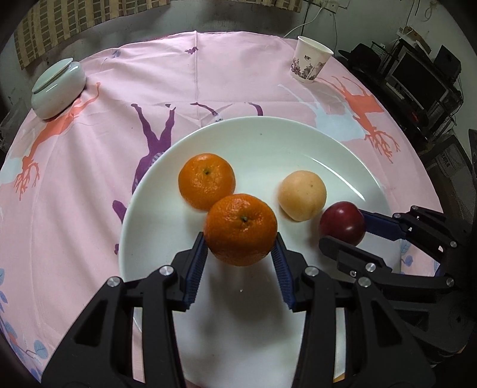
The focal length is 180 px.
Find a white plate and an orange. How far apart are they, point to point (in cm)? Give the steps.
White plate: at (239, 337), depth: about 10.9 cm
Orange: at (241, 224), depth: about 9.7 cm
Difference across the image: about 9.6 cm
Depth difference = 10.9 - 9.7 = 1.2 cm
Straight-line distance = sqrt(difference across the image^2 + depth difference^2) = sqrt(9.6^2 + 1.2^2) = 9.7 cm
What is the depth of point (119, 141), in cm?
18.1
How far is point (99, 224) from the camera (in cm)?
13.4
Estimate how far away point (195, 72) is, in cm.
26.4
